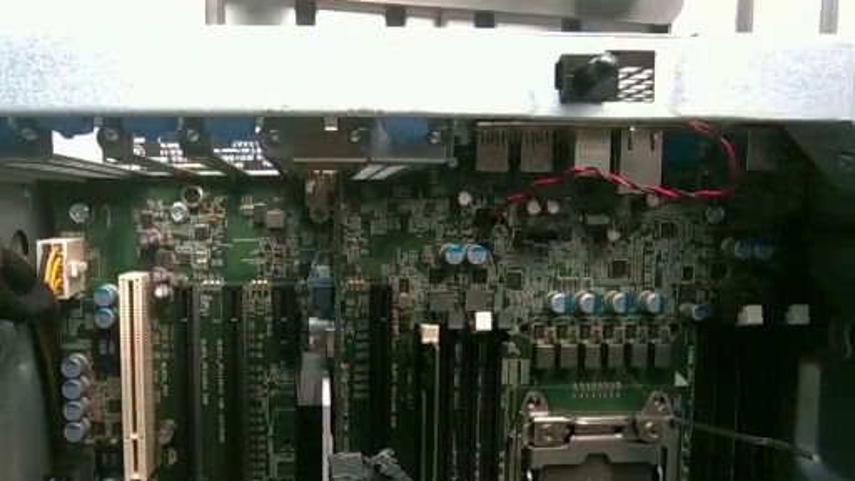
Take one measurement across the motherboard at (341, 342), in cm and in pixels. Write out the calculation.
Real size ~ 27.4 cm
Endpoints: (63, 337), (695, 350)
Apparent size = sqrt((695 - 63)**2 + (350 - 337)**2) = 632 px
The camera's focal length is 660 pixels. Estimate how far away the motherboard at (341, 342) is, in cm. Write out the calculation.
Depth = focal length * real size / apparent size = 660 * 27.4 / 632 = 28.6 cm
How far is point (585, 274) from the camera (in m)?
0.282
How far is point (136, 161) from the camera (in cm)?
18.6
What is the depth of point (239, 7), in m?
0.287
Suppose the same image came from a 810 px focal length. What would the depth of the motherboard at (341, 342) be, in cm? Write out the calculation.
Depth = focal length * real size / apparent size = 810 * 27.4 / 632 = 35.1 cm
